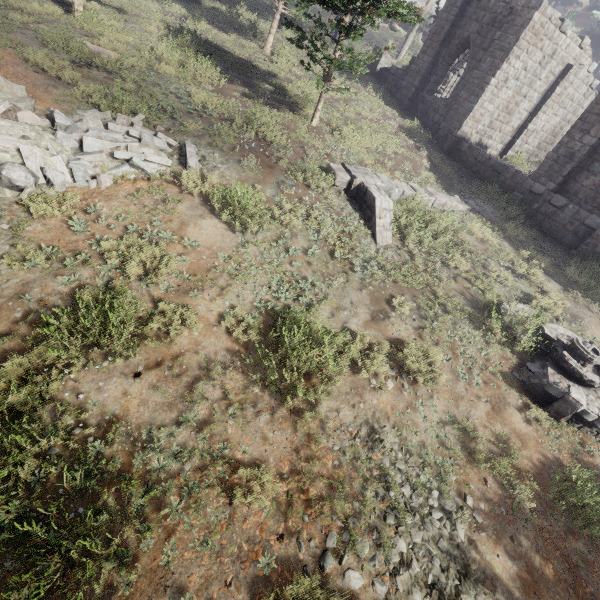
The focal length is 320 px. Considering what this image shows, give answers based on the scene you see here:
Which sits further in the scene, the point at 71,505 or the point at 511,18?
the point at 511,18

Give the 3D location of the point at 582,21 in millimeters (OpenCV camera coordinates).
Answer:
(58408, -57673, 65613)

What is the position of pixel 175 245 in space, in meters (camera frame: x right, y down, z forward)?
(-2.76, -1.21, 7.05)

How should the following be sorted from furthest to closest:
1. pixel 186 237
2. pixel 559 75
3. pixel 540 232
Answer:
pixel 559 75 > pixel 540 232 > pixel 186 237

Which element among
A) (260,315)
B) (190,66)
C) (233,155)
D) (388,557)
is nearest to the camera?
(388,557)

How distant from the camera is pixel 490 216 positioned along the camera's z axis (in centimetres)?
1400

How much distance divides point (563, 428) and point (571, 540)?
231 cm

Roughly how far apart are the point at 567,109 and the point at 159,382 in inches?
1085

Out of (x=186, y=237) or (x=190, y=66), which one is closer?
(x=186, y=237)

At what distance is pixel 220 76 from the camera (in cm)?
1410

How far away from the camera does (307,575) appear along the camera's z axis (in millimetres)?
4281

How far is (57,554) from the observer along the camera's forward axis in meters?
3.42

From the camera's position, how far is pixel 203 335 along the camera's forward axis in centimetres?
599

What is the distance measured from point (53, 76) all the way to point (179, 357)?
1008 cm

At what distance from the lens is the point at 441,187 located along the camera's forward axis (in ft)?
48.8

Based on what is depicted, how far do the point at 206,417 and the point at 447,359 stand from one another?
5.56 metres

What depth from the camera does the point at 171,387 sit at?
5.27 metres

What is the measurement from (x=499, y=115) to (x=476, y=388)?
18.3m

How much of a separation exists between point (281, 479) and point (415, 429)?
2773mm

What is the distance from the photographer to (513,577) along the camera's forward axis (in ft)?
16.2

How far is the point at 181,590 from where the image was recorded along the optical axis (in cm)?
388

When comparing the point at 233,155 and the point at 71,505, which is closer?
the point at 71,505

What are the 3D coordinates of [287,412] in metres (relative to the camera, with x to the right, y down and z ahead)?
(-0.22, 1.99, 5.71)
